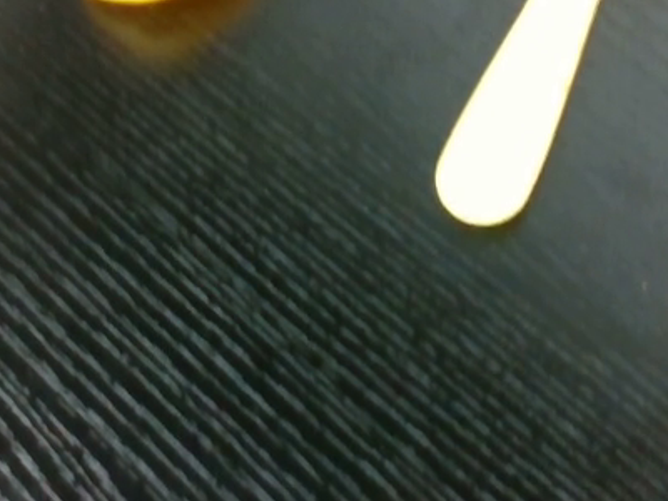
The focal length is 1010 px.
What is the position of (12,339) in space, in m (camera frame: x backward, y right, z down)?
(-0.248, -0.079, 0.022)

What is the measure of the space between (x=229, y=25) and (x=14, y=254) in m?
0.081

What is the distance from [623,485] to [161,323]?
113 millimetres

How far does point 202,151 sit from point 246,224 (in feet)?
0.076

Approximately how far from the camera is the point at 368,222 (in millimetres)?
246

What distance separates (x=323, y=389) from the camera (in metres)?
0.234

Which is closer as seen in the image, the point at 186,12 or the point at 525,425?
the point at 525,425

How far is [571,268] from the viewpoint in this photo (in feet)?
0.776

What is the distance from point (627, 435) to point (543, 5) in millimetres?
108

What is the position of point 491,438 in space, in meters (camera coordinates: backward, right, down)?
(-0.226, 0.036, 0.042)

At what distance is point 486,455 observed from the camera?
22.5 centimetres

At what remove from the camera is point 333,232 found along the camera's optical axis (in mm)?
247

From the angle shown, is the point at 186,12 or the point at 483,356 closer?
the point at 483,356

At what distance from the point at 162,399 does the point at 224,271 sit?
0.034m

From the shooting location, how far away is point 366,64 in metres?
0.260

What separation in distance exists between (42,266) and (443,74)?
111 mm

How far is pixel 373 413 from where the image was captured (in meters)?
0.231

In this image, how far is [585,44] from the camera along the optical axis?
25.4 cm

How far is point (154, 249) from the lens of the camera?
0.251 m

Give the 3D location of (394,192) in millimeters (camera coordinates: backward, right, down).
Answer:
(-248, 15, -14)
